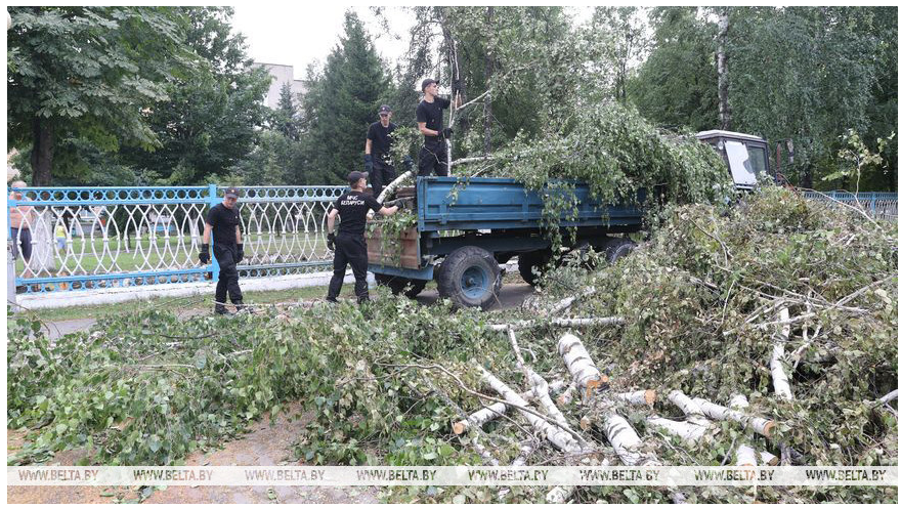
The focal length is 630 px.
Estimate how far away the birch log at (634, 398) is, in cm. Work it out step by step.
Endpoints: (617, 397), (657, 397)
Real span ≈ 24.2 cm
Apparent span = 657 − 617 = 40 px
Depth = focal length × real span / apparent span = 630 × 24.2 / 40 = 381.1 cm
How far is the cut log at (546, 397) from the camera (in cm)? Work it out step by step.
Endpoints: (530, 368), (561, 426)
Real span ≈ 39.9 cm
Apparent span = √((561 − 530)² + (426 − 368)²) = 66 px
Depth = focal length × real span / apparent span = 630 × 39.9 / 66 = 380.9 cm
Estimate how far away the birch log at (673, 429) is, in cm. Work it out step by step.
Endpoints: (646, 419), (704, 436)
Real span ≈ 32.7 cm
Apparent span = √((704 − 646)² + (436 − 419)²) = 60 px
Depth = focal length × real span / apparent span = 630 × 32.7 / 60 = 343.4 cm
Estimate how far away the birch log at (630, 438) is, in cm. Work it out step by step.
Endpoints: (608, 413), (646, 465)
Real span ≈ 33.3 cm
Apparent span = √((646 − 608)² + (465 − 413)²) = 64 px
Depth = focal length × real span / apparent span = 630 × 33.3 / 64 = 327.8 cm
